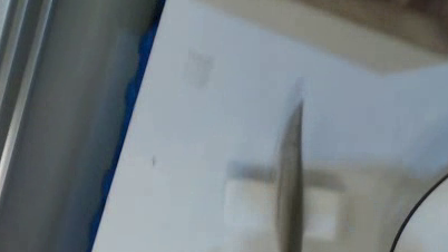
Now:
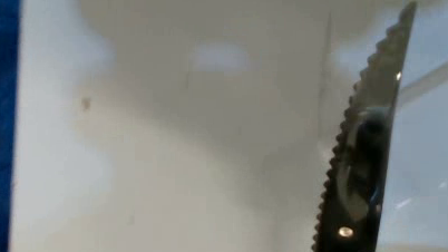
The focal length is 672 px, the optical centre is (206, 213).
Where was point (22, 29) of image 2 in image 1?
[130, 120]
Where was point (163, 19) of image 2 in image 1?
[199, 124]
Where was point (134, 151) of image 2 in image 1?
[172, 190]
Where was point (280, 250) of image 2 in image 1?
out of view
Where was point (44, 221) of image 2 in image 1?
[118, 223]
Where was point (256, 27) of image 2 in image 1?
[243, 134]
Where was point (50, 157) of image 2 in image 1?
[129, 188]
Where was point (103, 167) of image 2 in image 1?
[155, 197]
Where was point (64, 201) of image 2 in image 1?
[131, 213]
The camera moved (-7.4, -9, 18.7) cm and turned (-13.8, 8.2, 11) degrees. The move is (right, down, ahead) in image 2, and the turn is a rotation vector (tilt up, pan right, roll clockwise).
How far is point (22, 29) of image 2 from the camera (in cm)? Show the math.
Same point in image 1: (130, 120)
Lens distortion: small
With the camera's turn undone = (130, 120) rotated by (13.8, -8.2, -11) degrees = (-12, -31)
Parallax in y = -31 - 29 = -60 px
Pixels from centre = -31 - 213 = -244 px
Depth = (focal length * move down - pixels from centre * move ahead) / parallax = (672 * (-9) - (-244) * 18.7) / (-60) = (-6048 - (-4562.8)) / (-60) = -1485.2 / (-60) = 24.8 cm
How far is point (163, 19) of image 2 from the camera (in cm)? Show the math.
Same point in image 1: (199, 124)
Lens distortion: small
With the camera's turn undone = (199, 124) rotated by (13.8, -8.2, -11) degrees = (64, -38)
Parallax in x = 64 - 163 = -99 px
Pixels from centre = 64 - 206 = -142 px
Depth = (focal length * move right - pixels from centre * move ahead) / parallax = (672 * (-7.4) - (-142) * 18.7) / (-99) = (-4972.8 - (-2655.4)) / (-99) = -2317.4 / (-99) = 23.4 cm
